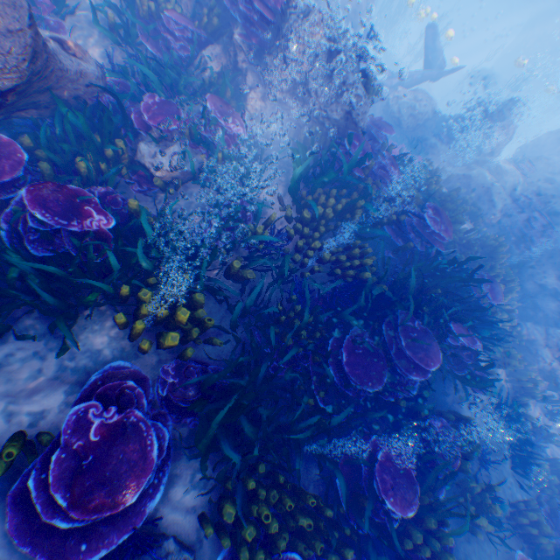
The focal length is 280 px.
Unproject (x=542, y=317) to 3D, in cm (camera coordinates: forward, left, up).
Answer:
(1048, -985, -139)

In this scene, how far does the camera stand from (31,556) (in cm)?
291

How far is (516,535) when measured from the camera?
257 inches

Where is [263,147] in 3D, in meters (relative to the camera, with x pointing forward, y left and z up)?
(6.75, 0.39, 3.20)

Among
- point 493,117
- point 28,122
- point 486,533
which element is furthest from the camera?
point 493,117

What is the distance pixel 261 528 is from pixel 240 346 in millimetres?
2523

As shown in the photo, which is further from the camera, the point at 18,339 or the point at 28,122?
the point at 28,122

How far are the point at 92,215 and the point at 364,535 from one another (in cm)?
620

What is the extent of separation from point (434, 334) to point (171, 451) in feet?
17.5

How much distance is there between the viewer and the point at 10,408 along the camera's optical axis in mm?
3094

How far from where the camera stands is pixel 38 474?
2.73 meters

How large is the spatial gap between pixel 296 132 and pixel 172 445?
6.76m

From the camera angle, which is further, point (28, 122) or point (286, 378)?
point (28, 122)

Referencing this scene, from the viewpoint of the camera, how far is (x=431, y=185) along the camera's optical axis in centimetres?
800

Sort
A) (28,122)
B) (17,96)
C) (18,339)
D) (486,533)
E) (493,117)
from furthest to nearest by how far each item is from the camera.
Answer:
(493,117), (486,533), (28,122), (17,96), (18,339)

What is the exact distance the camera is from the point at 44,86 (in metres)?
4.17

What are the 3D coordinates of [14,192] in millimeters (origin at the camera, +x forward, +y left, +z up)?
(4121, 3909, 1281)

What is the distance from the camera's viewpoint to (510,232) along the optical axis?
11.6m

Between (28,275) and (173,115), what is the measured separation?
3652 millimetres

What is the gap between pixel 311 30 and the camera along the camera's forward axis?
5.32 metres

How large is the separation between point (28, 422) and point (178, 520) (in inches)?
85.2

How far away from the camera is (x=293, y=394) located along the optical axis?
14.8 ft

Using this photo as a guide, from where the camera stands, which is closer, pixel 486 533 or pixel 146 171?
pixel 146 171
